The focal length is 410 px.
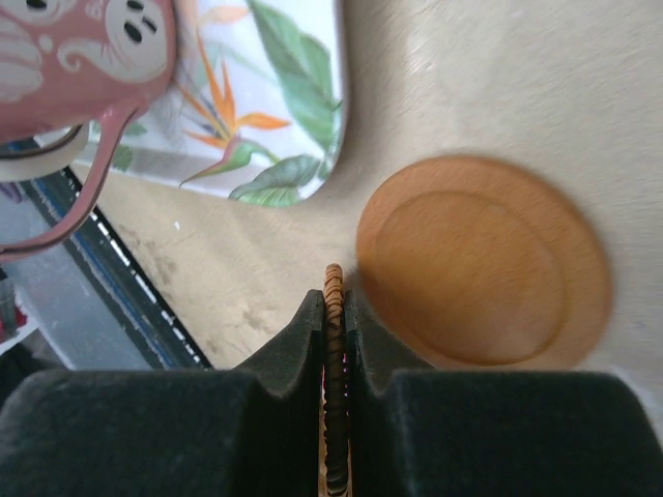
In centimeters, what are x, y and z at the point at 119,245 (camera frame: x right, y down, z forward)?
(-18.8, -0.7, 34.7)

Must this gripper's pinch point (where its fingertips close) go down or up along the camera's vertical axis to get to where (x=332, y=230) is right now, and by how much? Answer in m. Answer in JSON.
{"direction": "up", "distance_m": 0.026}

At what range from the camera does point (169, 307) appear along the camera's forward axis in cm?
34.3

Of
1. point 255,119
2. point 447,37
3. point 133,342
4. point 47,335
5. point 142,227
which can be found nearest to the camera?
point 447,37

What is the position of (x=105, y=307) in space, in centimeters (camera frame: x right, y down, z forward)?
(-24.9, 5.7, 43.1)

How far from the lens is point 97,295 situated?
1.407 feet

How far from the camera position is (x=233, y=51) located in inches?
6.42

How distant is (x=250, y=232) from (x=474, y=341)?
129mm

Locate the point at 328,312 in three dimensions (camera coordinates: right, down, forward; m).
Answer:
(-0.003, 0.018, 0.125)

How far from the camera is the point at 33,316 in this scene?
0.741 metres

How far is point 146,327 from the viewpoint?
1.264 ft

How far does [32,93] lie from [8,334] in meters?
1.109

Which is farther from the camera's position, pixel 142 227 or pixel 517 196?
pixel 142 227

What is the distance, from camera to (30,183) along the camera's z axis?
39.9 cm

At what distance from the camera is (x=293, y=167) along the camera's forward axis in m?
0.171

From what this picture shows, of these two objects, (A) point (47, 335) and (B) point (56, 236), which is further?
(A) point (47, 335)

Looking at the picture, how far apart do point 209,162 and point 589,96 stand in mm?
165

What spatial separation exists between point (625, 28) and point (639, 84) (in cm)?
1.3

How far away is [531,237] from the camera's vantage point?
0.124 metres

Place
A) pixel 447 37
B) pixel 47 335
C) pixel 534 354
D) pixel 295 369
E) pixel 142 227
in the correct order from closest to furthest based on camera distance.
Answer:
pixel 295 369 < pixel 447 37 < pixel 534 354 < pixel 142 227 < pixel 47 335

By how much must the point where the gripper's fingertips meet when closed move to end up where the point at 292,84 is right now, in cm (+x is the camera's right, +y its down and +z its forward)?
(-1.6, -8.0, 0.4)

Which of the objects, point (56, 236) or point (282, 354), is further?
point (56, 236)

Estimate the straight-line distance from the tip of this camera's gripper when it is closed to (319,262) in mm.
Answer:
50

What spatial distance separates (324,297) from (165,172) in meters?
0.133

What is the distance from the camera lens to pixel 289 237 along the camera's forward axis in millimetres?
202

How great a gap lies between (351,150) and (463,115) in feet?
0.151

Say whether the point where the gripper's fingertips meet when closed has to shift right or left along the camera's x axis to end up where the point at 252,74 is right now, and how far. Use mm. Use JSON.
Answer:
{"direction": "left", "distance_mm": 34}
